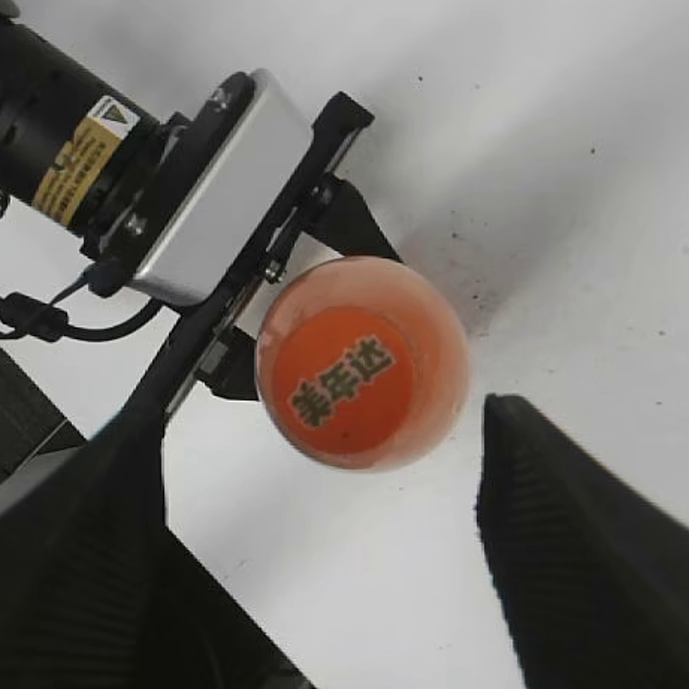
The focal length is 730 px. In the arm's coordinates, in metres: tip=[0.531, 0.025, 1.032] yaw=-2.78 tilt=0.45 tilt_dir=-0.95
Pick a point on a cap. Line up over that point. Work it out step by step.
Cap: at (343, 389)
Going straight down, the gripper lands at: (336, 430)
Gap right in the picture ≈ 0.002 m
Gap up in the picture ≈ 0.008 m
Picture right, in the arm's axes = (cos(yaw), sin(yaw)) = (cos(-2.78), sin(-2.78)) = (-0.935, -0.354)
Picture up, in the arm's axes = (-sin(yaw), cos(yaw)) = (0.354, -0.935)
Move = gap right * picture right + gap up * picture up = 0.002 * (-0.935, -0.354) + 0.008 * (0.354, -0.935) = (0.001, -0.008) m
Goal = tip + move = (0.531, 0.025) + (0.001, -0.008) = (0.532, 0.017) m
Distance to move = sqrt(0.001^2 + (-0.008)^2) = 0.008 m
Lined up already (within 0.02 m)? 0.008 < 0.02, so yes
